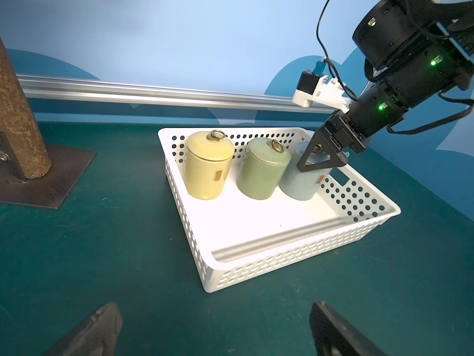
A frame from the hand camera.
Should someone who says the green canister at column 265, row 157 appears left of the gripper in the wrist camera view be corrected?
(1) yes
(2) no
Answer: (1) yes
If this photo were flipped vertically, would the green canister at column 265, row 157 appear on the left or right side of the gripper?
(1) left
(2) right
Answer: (2) right
